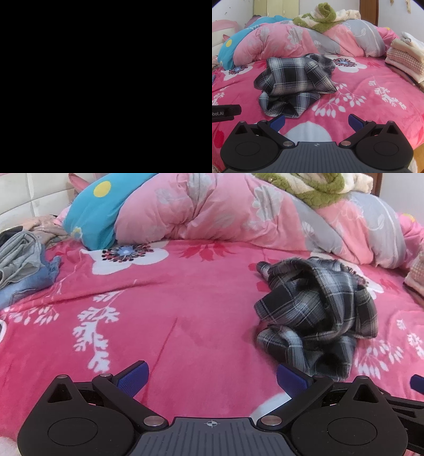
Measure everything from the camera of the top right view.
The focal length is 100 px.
> Which one's further back, the crumpled black-and-white plaid shirt at [295, 82] or the surface at [352, 15]? Format: JSON
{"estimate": "surface at [352, 15]"}
> distance the crumpled black-and-white plaid shirt at [295, 82] and the surface at [252, 70]
(in inches) Format: JSON
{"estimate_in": 14.8}
> What is the distance between the camera and the surface at [358, 116], in inches? Format: JSON
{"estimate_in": 7.9}
